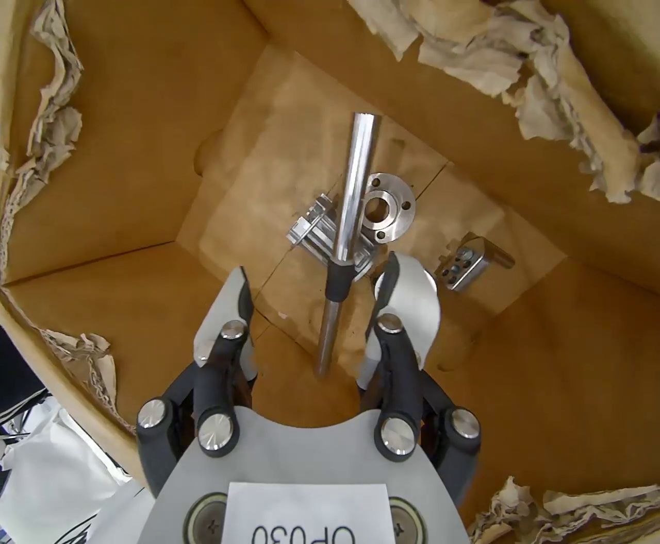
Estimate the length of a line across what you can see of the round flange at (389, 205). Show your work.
Actual size: about 5.1 cm
Opposite edges: (386, 242), (392, 174)
Size in pixels = sqrt((392 - 386)^2 + (242 - 174)^2) = 68 px
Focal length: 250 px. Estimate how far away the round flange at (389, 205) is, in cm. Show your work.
Depth = focal length * actual size / size in pixels = 250 * 5.1 / 68 = 18.8 cm
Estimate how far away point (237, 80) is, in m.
0.195
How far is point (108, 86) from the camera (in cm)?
12.3
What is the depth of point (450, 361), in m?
0.220
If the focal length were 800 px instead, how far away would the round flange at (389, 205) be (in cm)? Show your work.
Depth = focal length * actual size / size in pixels = 800 * 5.1 / 68 = 60.0 cm
